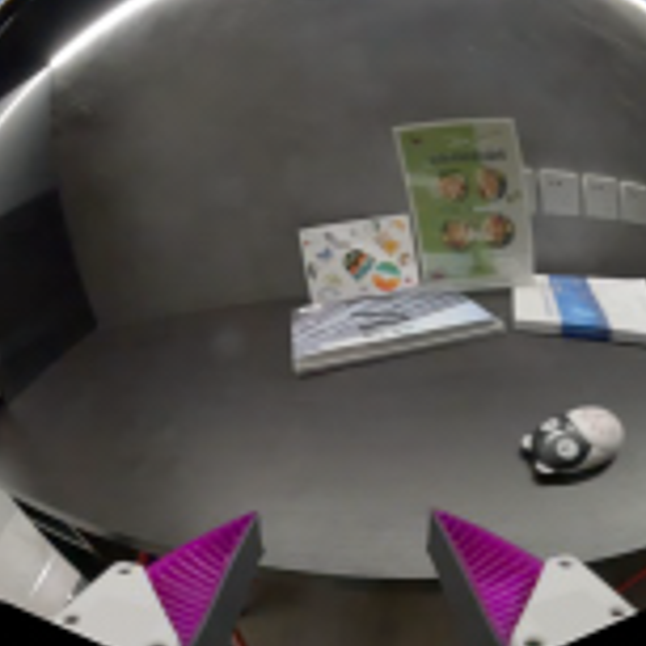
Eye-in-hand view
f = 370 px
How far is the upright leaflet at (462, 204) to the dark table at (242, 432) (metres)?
0.508 metres
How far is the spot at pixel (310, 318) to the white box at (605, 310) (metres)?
0.502 metres
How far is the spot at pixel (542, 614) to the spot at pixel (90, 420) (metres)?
0.610 metres
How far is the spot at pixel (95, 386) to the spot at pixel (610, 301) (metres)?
0.946 metres
